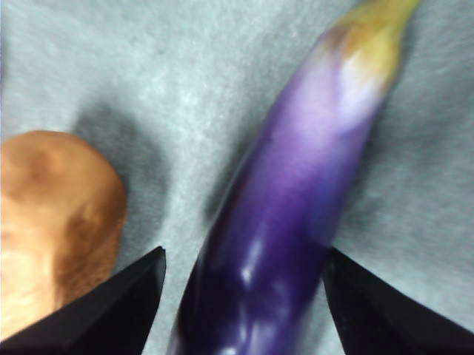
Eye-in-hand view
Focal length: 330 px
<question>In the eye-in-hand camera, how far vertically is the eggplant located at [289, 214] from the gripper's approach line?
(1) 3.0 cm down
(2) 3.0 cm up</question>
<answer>2</answer>
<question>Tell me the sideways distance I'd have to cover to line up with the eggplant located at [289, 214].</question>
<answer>1.2 cm to the right</answer>
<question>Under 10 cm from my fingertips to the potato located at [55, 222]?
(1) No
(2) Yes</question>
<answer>2</answer>
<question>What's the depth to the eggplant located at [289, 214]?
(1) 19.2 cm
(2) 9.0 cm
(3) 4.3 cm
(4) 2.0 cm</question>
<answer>2</answer>
